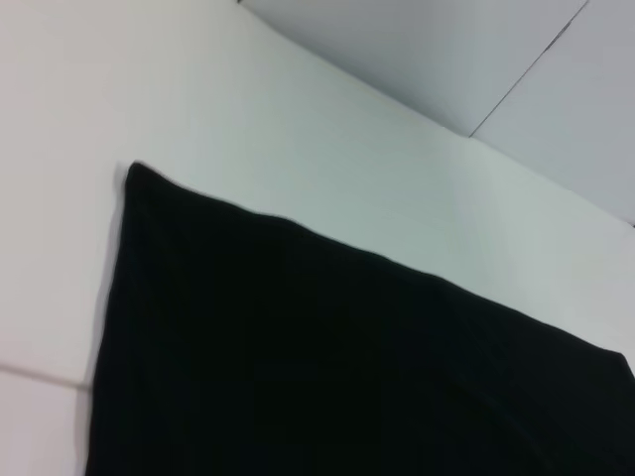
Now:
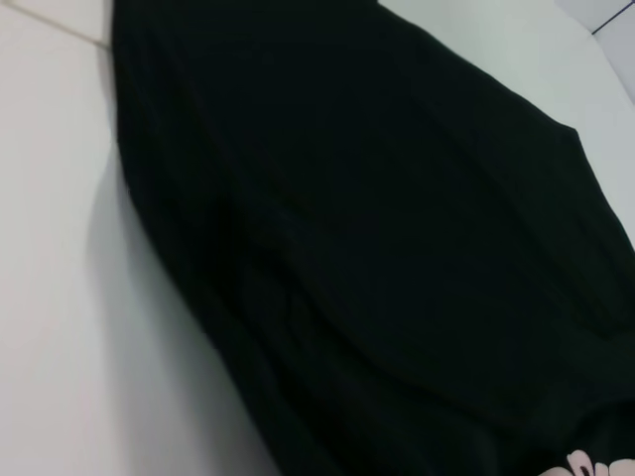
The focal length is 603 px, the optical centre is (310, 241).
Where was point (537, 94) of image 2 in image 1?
[577, 315]
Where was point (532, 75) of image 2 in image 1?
[569, 293]
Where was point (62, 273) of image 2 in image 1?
out of view
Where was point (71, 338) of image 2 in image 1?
out of view
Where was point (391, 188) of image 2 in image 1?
out of view
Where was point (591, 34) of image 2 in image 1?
out of view
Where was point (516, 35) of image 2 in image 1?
[548, 250]
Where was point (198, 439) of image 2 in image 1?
out of view
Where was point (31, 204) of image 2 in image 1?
out of view
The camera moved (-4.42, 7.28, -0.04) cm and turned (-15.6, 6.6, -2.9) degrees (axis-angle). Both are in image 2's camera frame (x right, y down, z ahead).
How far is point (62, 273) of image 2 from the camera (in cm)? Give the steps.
Match in image 1: out of view, so can't triangulate
Depth by eye ≈ 21.0 cm
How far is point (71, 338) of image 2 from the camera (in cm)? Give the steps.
Match in image 1: out of view, so can't triangulate
Depth by eye ≈ 20.1 cm
